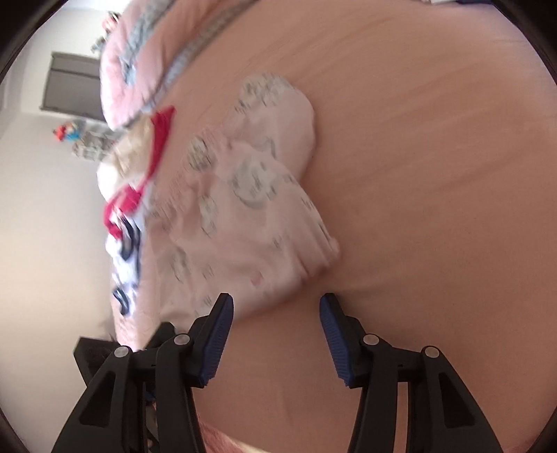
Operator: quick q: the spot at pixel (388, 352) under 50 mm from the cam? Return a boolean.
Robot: False
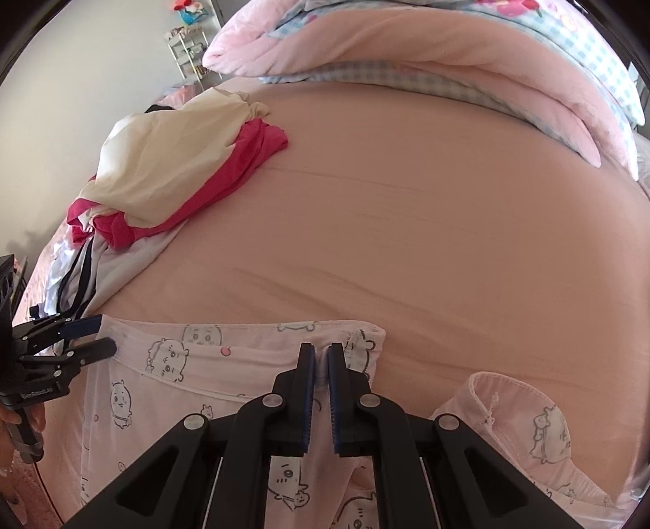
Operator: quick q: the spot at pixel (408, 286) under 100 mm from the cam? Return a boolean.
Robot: False
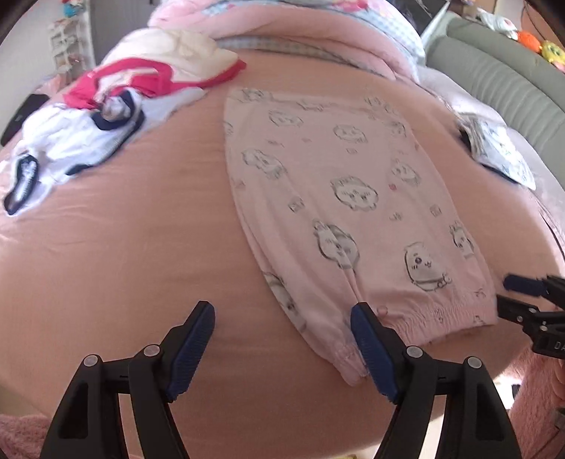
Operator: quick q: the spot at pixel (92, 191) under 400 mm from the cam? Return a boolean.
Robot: True
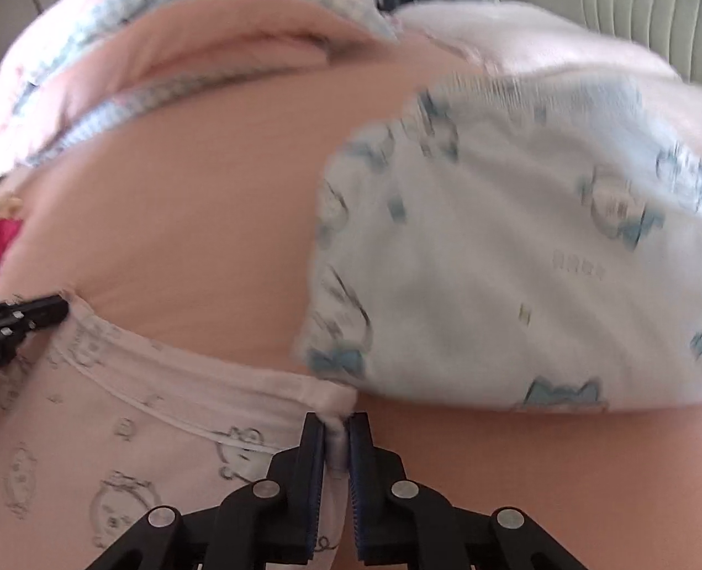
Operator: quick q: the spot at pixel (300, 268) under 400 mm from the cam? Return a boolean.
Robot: True
